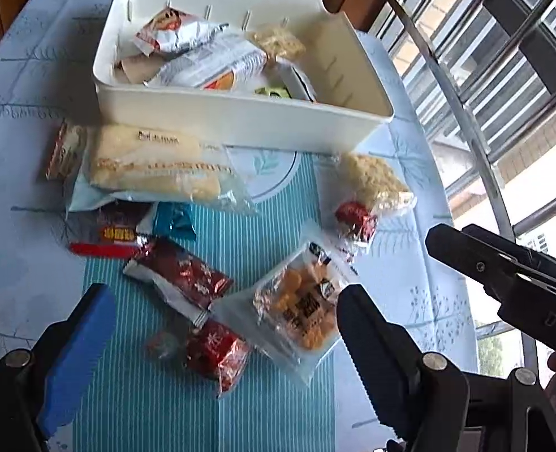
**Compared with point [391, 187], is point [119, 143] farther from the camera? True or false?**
False.

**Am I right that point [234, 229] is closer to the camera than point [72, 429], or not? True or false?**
False.

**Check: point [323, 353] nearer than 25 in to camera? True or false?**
True.

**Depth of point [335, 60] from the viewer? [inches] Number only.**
18.2

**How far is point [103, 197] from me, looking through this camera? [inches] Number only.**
9.2

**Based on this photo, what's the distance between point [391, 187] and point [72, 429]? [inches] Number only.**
15.1

